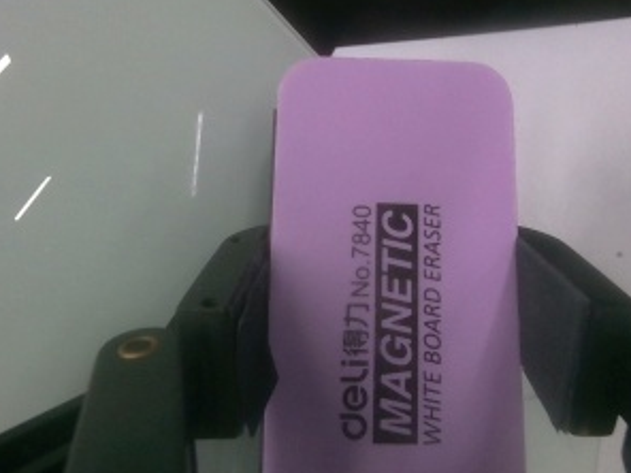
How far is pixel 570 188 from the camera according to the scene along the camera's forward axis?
310 millimetres

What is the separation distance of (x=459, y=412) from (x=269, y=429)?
32 millimetres

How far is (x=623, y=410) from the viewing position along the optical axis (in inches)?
2.54

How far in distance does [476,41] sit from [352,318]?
44.2cm

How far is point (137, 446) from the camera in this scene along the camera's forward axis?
0.048 m

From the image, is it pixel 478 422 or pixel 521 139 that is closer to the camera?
pixel 478 422

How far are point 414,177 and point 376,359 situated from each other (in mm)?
32

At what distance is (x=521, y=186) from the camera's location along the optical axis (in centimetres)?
32.8

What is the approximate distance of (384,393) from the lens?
0.076 meters

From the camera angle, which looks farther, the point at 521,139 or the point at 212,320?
the point at 521,139

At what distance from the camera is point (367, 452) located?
76 millimetres

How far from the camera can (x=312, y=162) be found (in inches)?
3.21

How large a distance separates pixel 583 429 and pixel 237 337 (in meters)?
0.054

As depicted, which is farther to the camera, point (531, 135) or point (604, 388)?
point (531, 135)

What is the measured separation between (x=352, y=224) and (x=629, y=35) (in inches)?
16.56

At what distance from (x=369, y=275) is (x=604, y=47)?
0.409 metres

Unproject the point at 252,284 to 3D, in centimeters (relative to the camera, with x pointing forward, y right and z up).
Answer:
(7.5, -1.0, -0.8)

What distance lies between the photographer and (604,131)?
12.83 inches

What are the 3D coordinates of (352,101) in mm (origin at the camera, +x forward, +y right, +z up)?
(83, 7, 25)

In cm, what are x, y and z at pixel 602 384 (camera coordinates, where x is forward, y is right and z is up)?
(6.6, 4.2, -2.2)

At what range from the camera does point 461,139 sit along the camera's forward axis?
0.082 metres
